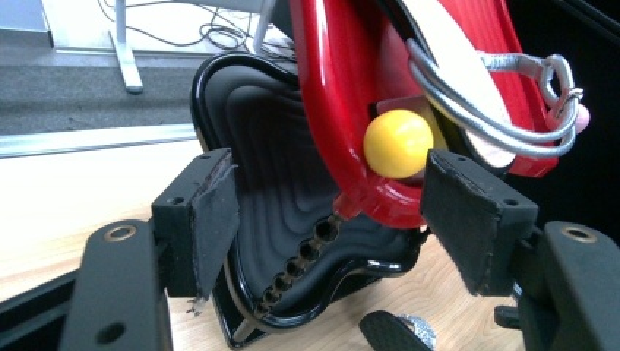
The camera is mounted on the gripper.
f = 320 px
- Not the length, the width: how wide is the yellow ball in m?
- Close to 0.030 m.
